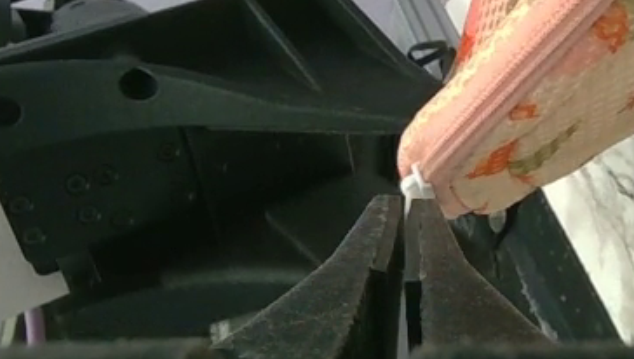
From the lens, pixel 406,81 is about 0.18 meters away.
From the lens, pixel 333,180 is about 0.24 meters away.
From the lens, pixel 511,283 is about 0.55 meters away.
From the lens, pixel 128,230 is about 0.23 meters away.
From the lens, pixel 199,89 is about 0.19 meters away.
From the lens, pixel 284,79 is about 0.19 meters away.
